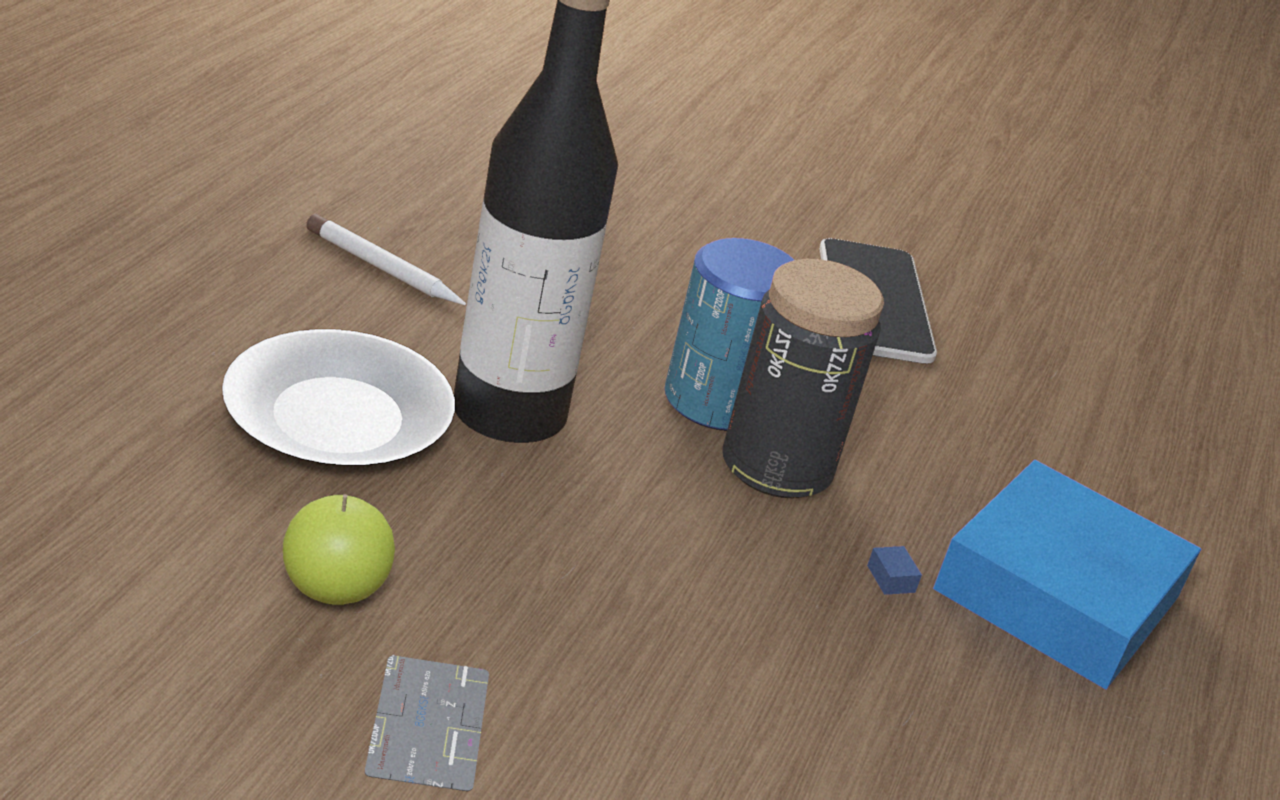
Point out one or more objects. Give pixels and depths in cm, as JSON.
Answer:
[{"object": "can", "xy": [718, 327], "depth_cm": 110.1}, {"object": "marker", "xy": [380, 258], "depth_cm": 122.4}]

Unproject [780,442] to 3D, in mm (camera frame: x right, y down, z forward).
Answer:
(87, 26, 1068)

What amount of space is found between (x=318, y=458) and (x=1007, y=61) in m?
1.05

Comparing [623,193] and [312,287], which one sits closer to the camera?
[312,287]

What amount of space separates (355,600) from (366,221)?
0.43 m

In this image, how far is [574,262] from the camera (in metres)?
1.02

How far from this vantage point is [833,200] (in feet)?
4.78

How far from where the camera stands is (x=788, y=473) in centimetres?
107.9

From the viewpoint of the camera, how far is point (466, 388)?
3.566 feet

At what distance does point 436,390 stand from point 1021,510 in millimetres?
374

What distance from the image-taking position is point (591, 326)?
1222 mm

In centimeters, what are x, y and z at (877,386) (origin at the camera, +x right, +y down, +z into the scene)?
(17.0, -1.0, 122.8)

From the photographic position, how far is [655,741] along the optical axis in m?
0.90

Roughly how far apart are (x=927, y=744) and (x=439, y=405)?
1.204 ft

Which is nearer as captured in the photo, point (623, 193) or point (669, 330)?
point (669, 330)

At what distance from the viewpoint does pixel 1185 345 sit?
53.70 inches

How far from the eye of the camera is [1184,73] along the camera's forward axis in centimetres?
186.6

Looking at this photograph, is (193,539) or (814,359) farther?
(814,359)
